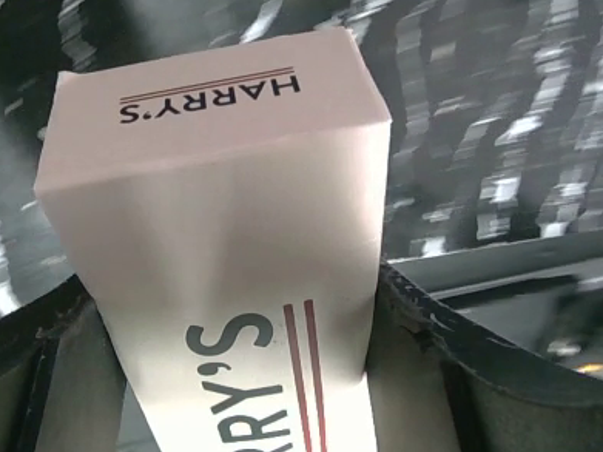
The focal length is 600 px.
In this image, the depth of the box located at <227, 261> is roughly 4.0 inches.
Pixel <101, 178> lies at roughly 3.5 inches from the camera.
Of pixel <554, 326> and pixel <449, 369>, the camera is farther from pixel <554, 326>.
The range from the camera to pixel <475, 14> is 11.5 inches.
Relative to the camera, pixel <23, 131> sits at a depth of 8.2 inches.
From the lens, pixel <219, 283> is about 4.2 inches away.
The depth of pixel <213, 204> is 3.7 inches.
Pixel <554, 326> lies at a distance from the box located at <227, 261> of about 16.4 inches.
